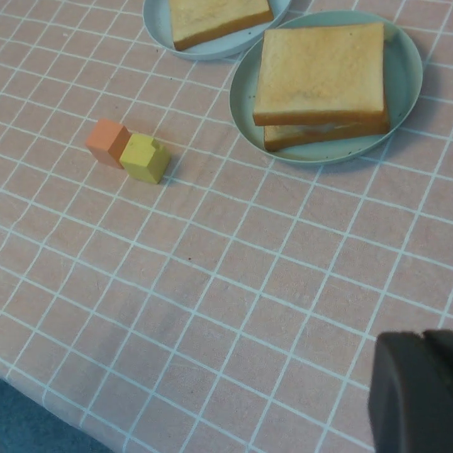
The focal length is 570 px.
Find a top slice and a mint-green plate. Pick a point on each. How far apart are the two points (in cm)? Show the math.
Top slice: at (321, 74), depth ≈ 54.7 cm
Mint-green plate: at (332, 151), depth ≈ 55.9 cm
Difference across the image ≈ 7.4 cm
Depth difference = 55.9 - 54.7 = 1.2 cm
Total distance = sqrt(difference across the image^2 + depth difference^2) = sqrt(7.4^2 + 1.2^2) = 7.5 cm
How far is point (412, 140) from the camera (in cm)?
54.1
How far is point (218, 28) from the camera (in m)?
0.658
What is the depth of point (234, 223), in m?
0.559
